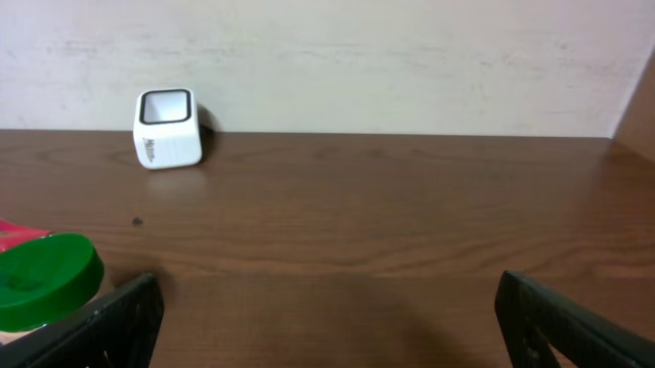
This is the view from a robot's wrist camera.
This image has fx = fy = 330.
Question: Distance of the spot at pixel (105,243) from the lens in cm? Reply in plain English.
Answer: The spot at pixel (105,243) is at a depth of 35 centimetres.

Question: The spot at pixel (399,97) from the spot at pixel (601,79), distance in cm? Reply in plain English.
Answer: The distance from the spot at pixel (399,97) to the spot at pixel (601,79) is 34 centimetres.

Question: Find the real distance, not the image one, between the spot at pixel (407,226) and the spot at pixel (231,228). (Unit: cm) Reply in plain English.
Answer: The segment joining the spot at pixel (407,226) and the spot at pixel (231,228) has a length of 20 centimetres.

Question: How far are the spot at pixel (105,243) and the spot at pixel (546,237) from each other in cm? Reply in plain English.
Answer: The straight-line distance between the spot at pixel (105,243) and the spot at pixel (546,237) is 48 centimetres.

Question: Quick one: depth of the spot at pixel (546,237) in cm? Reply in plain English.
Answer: In camera coordinates, the spot at pixel (546,237) has a depth of 37 centimetres.

